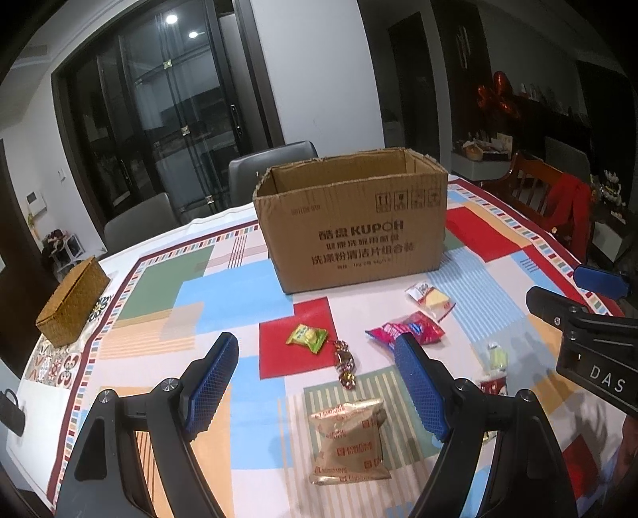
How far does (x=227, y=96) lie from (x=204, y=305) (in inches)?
52.82

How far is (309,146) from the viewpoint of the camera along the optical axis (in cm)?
88.8

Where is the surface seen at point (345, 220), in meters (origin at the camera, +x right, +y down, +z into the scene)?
(0.034, -0.058, 0.275)

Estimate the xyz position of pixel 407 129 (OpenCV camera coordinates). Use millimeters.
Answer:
(1298, -2019, 2898)

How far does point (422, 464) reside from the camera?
5.81 inches

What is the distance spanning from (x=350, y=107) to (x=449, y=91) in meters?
1.496

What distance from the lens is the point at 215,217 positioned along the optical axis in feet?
2.260

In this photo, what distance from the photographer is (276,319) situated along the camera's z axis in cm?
31.8

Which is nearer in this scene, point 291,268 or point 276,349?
point 276,349

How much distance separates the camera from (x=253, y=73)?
3.294 ft

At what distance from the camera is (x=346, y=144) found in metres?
1.302

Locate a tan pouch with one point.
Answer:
[350,442]

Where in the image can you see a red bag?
[406,327]

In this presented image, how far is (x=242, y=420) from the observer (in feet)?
0.701

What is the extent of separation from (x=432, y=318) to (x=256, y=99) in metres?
1.449

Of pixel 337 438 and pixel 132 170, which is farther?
pixel 132 170

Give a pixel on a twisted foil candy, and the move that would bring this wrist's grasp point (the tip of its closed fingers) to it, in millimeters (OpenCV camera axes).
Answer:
[346, 363], offset (31, 57, 101)

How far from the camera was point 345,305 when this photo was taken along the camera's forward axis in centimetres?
31.5

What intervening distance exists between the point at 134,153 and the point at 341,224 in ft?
5.730

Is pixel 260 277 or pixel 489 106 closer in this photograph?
pixel 260 277

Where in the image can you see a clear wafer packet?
(430, 298)

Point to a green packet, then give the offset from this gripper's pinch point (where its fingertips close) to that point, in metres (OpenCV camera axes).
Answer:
[306,336], offset (-0.011, 0.040, 0.143)

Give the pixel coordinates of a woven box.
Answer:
(72,302)
